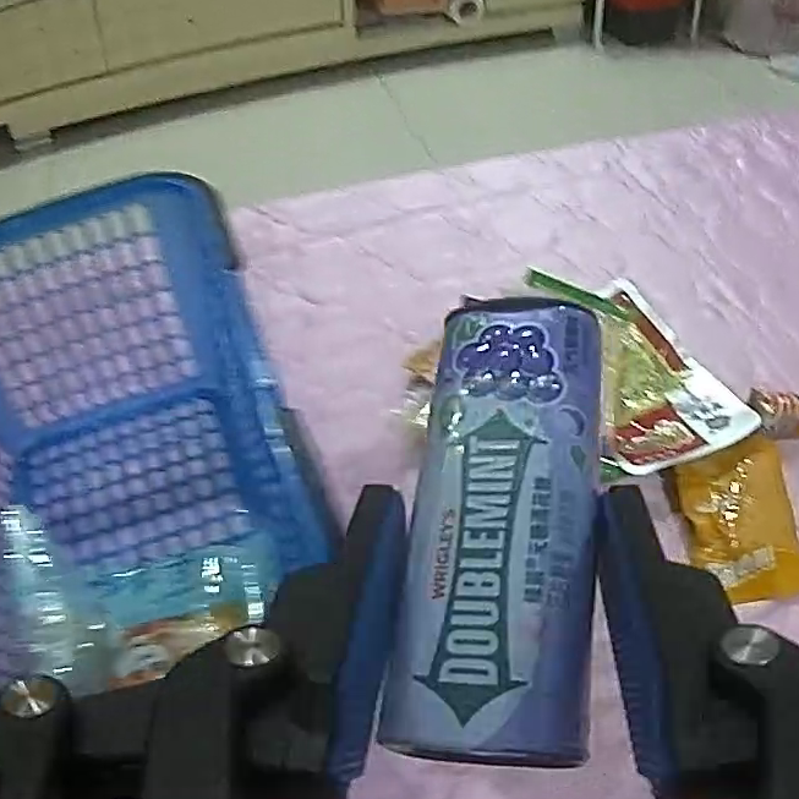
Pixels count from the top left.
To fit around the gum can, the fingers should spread 27 millimeters.
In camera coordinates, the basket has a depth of 369 millimeters.
